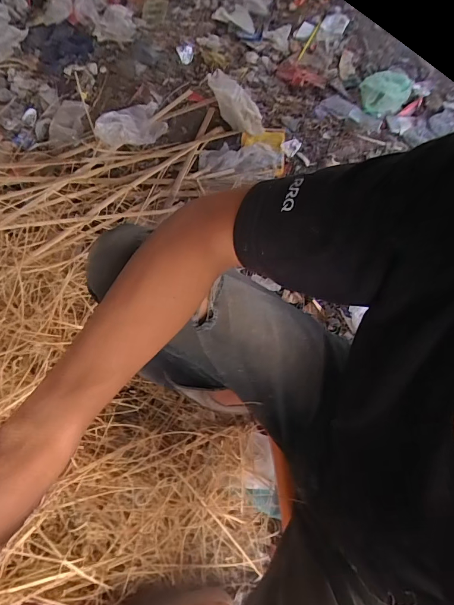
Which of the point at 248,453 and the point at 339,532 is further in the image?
the point at 248,453

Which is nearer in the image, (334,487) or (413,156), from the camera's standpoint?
(413,156)

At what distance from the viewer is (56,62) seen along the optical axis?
1205 millimetres

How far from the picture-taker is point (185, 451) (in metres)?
0.78

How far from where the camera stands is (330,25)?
1287 millimetres

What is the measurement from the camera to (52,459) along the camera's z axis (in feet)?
0.94

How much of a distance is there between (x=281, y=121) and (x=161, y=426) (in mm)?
928

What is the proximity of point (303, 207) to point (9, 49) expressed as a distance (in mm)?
1424

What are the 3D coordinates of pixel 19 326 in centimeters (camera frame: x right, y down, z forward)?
(-46.3, 5.4, 82.7)

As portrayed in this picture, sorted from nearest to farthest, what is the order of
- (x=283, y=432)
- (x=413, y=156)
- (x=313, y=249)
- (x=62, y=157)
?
(x=413, y=156) → (x=313, y=249) → (x=283, y=432) → (x=62, y=157)

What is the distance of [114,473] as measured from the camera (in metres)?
0.73

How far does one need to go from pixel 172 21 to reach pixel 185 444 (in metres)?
1.40

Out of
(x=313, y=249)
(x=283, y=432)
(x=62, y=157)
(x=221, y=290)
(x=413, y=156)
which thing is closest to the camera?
(x=413, y=156)

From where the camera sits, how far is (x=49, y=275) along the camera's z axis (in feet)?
2.92

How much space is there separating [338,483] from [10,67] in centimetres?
150.5

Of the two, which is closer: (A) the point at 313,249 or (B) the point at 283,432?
(A) the point at 313,249

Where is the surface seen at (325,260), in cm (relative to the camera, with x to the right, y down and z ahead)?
(8.0, -3.4, 30.0)

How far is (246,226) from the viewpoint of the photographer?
0.33m

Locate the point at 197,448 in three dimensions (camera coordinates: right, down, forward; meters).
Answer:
(-0.062, 0.310, 0.786)

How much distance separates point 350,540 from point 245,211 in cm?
40.4

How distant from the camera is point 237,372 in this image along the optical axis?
0.47 m

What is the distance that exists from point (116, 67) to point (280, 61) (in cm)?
53.1

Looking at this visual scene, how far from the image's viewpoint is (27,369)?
2.599 feet
